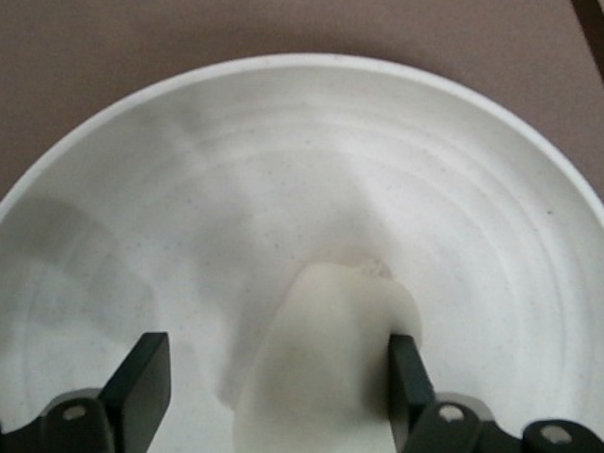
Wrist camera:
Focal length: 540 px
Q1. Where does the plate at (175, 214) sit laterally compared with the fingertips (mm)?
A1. 28 mm left

